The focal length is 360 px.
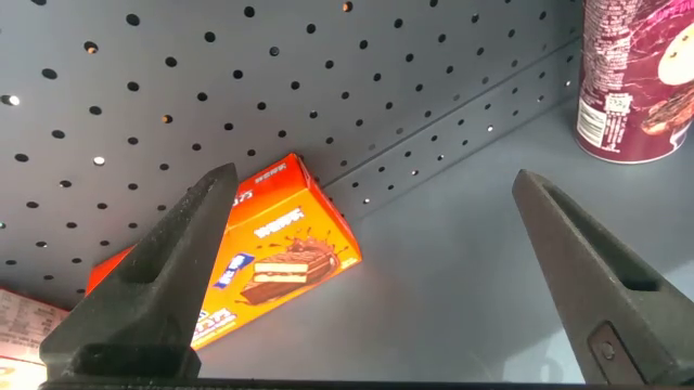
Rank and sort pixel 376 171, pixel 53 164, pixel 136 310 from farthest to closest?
pixel 376 171, pixel 53 164, pixel 136 310

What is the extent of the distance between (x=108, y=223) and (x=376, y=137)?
8.39 inches

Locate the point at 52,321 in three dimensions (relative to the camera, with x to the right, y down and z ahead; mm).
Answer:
(-227, 93, 276)

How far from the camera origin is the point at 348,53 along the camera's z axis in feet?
0.788

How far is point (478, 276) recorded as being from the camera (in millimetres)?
248

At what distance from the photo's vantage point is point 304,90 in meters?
0.247

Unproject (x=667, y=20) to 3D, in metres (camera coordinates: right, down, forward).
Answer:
(0.181, -0.102, 0.200)

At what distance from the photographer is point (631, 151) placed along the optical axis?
25.8 centimetres

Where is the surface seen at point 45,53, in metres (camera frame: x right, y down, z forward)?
(-0.159, -0.079, 0.189)

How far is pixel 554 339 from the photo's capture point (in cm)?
20.8

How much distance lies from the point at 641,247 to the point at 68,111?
0.357m

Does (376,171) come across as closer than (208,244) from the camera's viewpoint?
No

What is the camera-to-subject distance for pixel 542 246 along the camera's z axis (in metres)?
0.103

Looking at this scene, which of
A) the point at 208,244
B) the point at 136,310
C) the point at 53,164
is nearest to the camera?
the point at 136,310

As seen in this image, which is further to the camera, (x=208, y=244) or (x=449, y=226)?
(x=449, y=226)

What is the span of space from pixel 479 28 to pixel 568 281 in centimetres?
22.4

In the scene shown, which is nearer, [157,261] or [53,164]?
[157,261]

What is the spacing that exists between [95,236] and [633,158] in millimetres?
406

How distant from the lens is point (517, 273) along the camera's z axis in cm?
23.7

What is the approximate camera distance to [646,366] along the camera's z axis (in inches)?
2.59

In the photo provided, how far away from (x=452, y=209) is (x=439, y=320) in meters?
0.094

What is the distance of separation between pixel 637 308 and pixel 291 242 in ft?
0.702

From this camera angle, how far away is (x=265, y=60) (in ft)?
0.744
